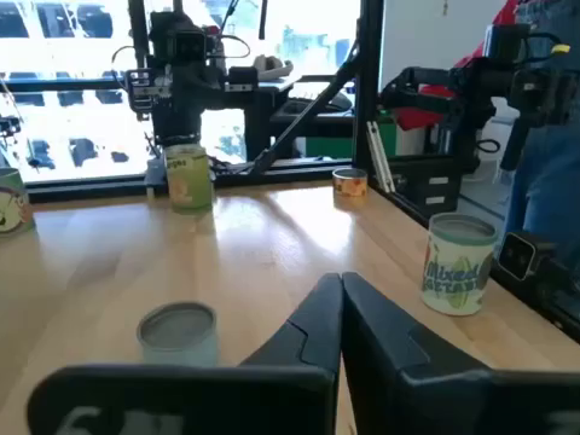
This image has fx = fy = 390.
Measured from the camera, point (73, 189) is 0.715 m away.
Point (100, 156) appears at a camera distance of 2.948 m.
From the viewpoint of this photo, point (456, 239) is 0.354 m away.
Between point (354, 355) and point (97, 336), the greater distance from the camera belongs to point (97, 336).
